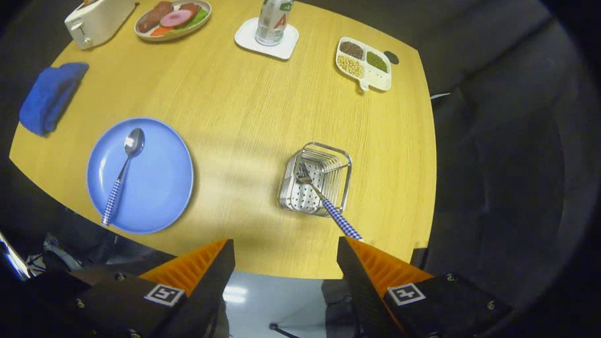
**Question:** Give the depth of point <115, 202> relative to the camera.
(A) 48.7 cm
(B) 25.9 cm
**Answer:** (B) 25.9 cm

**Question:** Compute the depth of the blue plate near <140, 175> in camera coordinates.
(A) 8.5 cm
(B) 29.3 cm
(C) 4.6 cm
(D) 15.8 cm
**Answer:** (B) 29.3 cm

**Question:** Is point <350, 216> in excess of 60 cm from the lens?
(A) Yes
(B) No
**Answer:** (B) No

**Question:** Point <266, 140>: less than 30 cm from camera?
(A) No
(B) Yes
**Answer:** (A) No

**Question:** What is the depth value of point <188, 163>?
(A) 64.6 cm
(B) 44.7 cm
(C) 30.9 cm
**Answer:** (C) 30.9 cm

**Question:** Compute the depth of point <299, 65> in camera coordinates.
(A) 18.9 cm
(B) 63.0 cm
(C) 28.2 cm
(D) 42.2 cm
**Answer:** (D) 42.2 cm

